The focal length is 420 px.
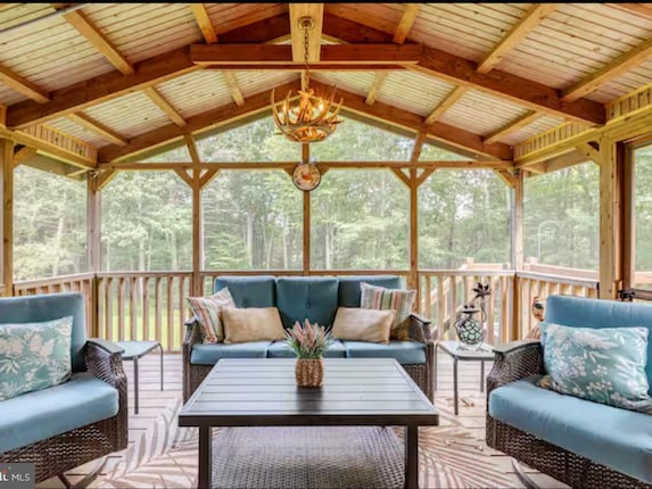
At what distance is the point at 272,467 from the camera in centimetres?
251

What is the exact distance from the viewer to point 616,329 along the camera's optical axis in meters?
2.43

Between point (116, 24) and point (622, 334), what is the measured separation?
3.93m

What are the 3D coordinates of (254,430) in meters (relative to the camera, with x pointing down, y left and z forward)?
(1.33, 0.51, 3.01)

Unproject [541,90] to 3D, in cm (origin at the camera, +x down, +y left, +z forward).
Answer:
(-139, -194, 383)

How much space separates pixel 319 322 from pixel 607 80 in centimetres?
307

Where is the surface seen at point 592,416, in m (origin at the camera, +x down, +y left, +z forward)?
(0.85, -1.30, 2.09)

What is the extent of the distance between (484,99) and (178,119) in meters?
3.47

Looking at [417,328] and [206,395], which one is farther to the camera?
[417,328]

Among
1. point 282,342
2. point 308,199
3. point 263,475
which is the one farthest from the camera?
point 308,199

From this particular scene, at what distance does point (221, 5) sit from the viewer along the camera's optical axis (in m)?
3.29

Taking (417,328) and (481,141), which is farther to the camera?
(481,141)

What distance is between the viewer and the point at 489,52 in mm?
3517

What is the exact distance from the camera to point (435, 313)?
5542mm

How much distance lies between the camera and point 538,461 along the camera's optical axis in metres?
2.29

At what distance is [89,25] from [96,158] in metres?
2.59

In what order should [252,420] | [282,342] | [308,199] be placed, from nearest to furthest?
1. [252,420]
2. [282,342]
3. [308,199]

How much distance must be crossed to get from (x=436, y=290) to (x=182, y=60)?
3892 millimetres

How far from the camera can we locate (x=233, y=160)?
17.4 feet

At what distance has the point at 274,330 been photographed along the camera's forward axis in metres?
3.69

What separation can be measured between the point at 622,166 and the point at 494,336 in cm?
247

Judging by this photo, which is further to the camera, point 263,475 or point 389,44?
point 389,44

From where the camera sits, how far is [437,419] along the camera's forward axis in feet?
6.87
